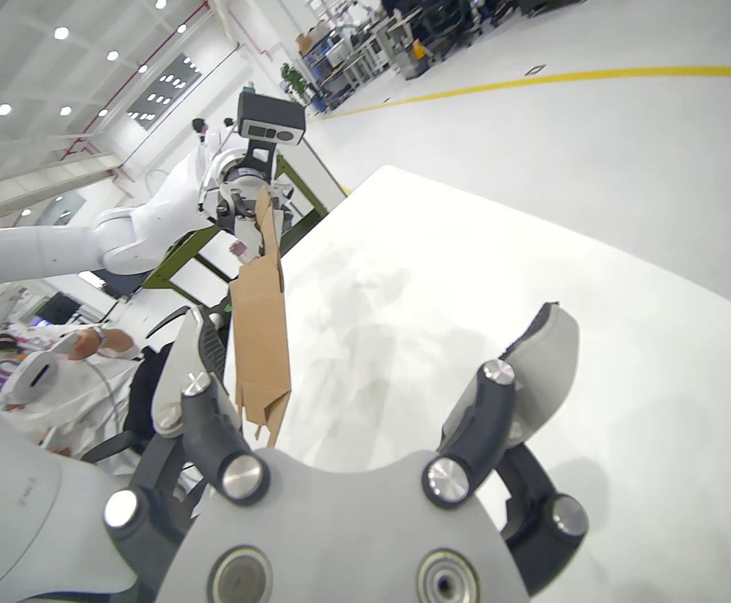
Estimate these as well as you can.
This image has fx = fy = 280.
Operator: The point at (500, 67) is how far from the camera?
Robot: 223.9cm.
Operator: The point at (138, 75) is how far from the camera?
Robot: 512.1cm.
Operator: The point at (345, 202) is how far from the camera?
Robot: 75.5cm.
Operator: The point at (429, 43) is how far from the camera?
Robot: 317.3cm.
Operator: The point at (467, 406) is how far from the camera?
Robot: 7.4cm.
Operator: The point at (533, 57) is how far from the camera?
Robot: 200.0cm.
